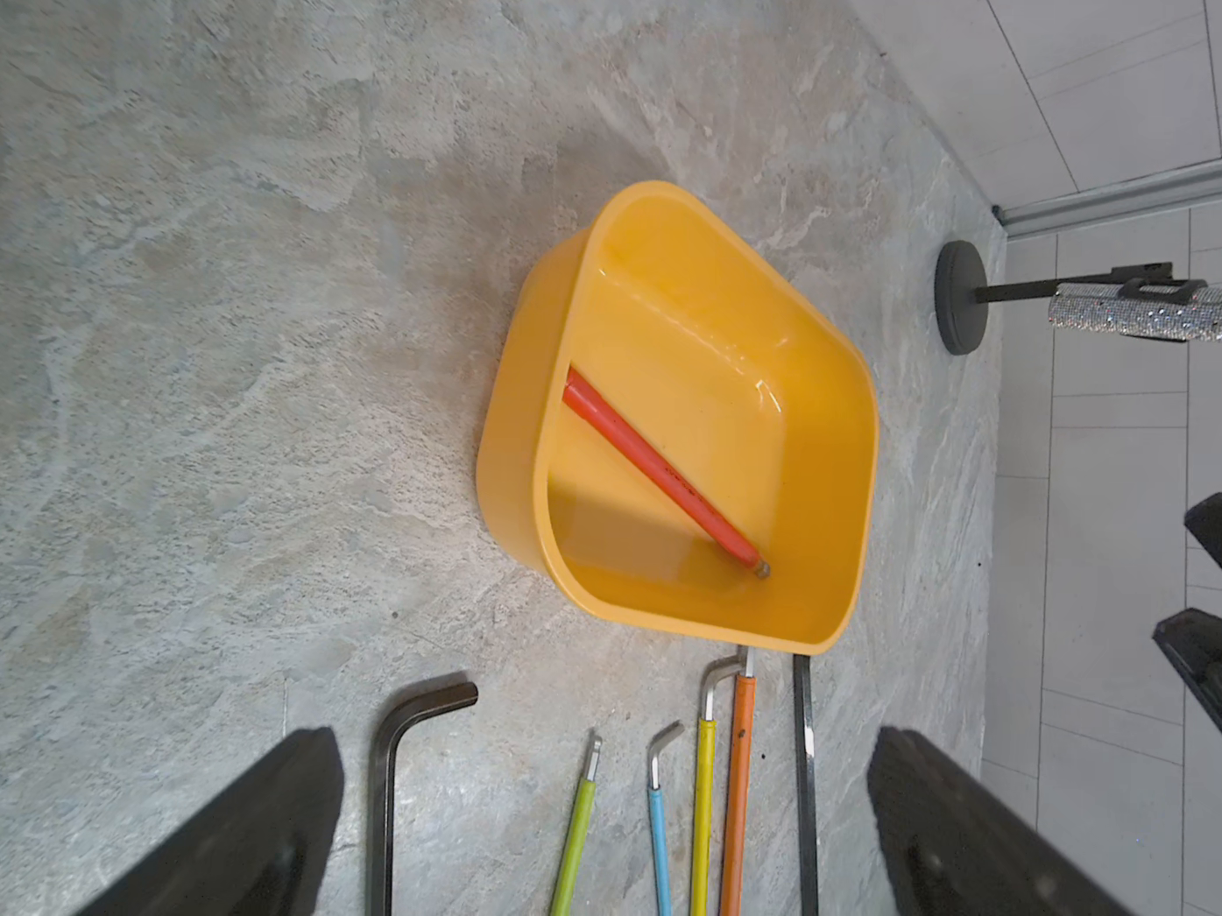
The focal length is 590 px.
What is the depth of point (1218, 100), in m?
0.537
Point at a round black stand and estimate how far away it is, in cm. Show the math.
Position in the image: (962, 315)
Edges: (961, 241), (961, 354)
Apparent size = 354 - 241 = 113 px
True size ≈ 11.0 cm
Depth = focal length * true size / apparent size = 590 * 11.0 / 113 = 57.4 cm
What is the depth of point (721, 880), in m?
0.356
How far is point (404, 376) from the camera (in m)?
0.226
